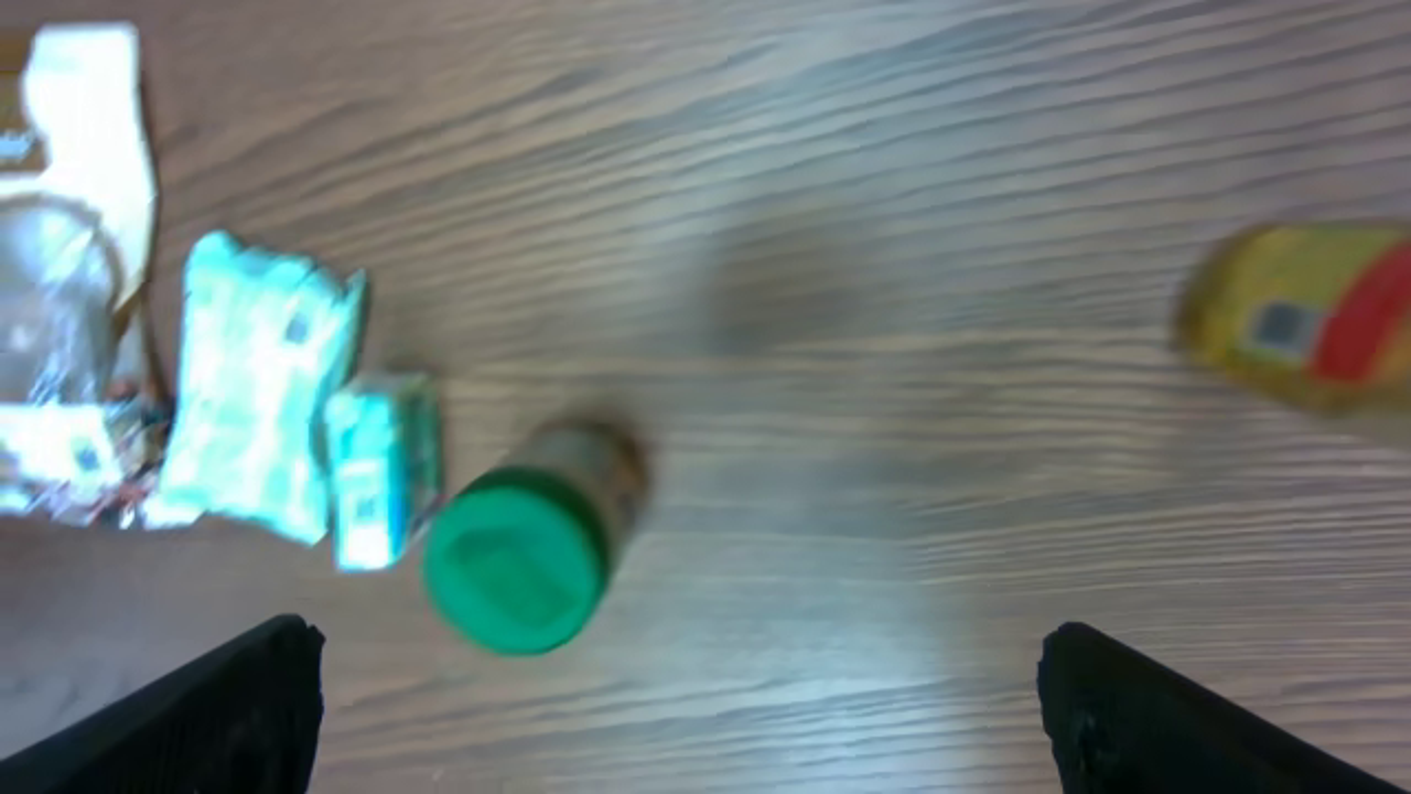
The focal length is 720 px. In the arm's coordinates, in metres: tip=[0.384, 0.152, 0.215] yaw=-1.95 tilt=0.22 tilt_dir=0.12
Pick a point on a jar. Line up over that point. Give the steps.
Jar: pixel (519, 563)
Going straight down, the gripper lands at: (756, 356)
Gap right in the image: about -0.079 m
Gap up in the image: about -0.062 m
Image right, in the arm's axes = (cos(yaw), sin(yaw)) = (cos(-1.95), sin(-1.95)) = (-0.370, -0.929)
Image up, in the arm's axes = (-sin(yaw), cos(yaw)) = (0.929, -0.370)
Move = gap right * image right + gap up * image up = -0.079 * (-0.370, -0.929) + (-0.062) * (0.929, -0.370) = (-0.028, 0.096) m
New position = tip + move = (0.384, 0.152) + (-0.028, 0.096) = (0.356, 0.248) m
Distance to move = sqrt((-0.028)^2 + 0.096^2) = 0.100 m
Lined up already (within 0.02 m)? 0.100 >= 0.02, so no
